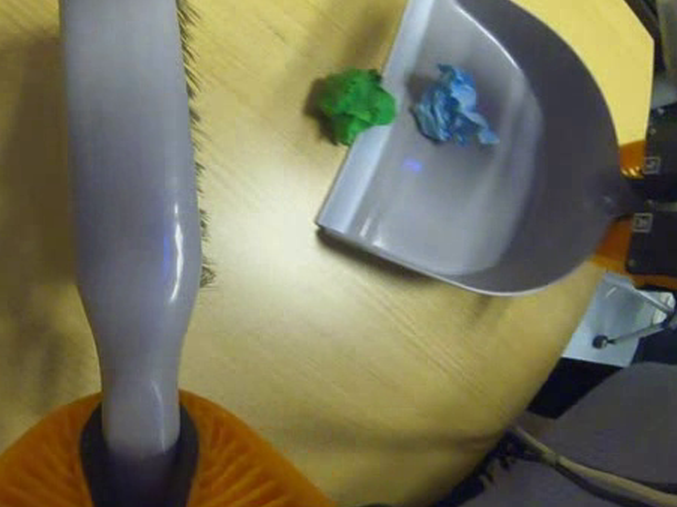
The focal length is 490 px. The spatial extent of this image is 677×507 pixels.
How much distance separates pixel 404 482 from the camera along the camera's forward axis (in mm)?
320

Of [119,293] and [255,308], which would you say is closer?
[119,293]

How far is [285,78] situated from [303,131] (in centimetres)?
3.3

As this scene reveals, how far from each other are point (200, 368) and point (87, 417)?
4.89 inches

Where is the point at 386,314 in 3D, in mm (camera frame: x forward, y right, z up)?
(279, 30, -40)

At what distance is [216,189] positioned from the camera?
22.3 cm

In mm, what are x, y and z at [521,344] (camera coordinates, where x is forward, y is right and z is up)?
(349, 149, -81)

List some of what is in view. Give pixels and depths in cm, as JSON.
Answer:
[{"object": "grey broom", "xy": [128, 149], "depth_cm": 9.5}, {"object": "dustpan", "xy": [476, 149], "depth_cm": 29.0}, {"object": "green wad", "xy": [355, 105], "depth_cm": 22.2}]

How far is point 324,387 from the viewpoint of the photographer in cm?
27.3

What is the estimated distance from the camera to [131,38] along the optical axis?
0.094 m

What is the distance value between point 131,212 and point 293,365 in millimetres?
183

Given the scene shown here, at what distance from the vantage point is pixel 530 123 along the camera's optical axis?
31.4 centimetres

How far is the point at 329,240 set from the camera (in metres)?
0.254

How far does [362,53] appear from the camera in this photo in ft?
0.822

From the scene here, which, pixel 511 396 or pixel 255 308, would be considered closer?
pixel 255 308

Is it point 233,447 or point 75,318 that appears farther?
point 75,318

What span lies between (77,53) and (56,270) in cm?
13.8

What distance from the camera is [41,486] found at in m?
0.080
